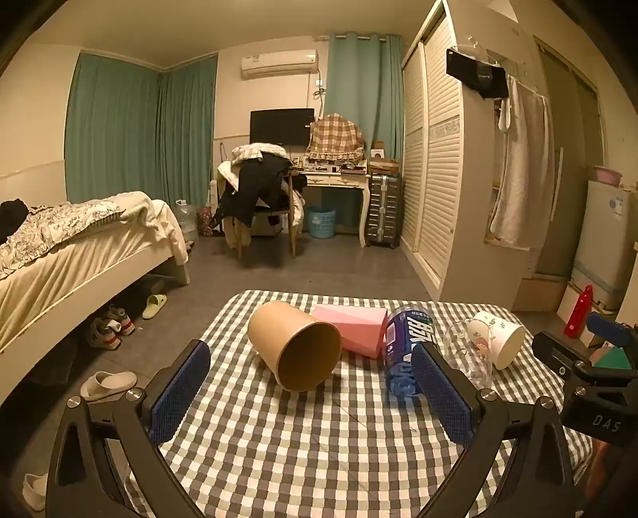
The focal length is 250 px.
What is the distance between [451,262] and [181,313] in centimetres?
151.7

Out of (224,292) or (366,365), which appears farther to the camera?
(224,292)

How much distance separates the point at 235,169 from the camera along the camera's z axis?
60.65 inches

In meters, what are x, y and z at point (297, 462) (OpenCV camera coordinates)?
(-0.012, 0.169, 0.171)

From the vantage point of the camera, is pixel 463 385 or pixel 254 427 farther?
pixel 254 427

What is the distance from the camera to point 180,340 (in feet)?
3.40

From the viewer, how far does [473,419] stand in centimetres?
5.4

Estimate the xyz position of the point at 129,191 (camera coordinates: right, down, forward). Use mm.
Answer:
(-2248, -1018, 2329)

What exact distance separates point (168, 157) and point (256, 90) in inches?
60.56

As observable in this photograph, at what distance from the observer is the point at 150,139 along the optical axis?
244.0 cm

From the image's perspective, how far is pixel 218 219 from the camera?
6.079 ft

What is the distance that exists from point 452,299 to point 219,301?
1380 mm

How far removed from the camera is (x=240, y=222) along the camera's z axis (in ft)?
6.06

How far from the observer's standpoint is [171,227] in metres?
1.29

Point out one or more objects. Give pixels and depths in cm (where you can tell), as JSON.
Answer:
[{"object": "gingham-covered counter", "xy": [279, 438], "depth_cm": 19.6}, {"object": "brown paper cup", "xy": [293, 345]}]

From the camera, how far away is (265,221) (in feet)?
7.75

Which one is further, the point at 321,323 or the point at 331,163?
the point at 331,163

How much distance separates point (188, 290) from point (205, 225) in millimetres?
1329
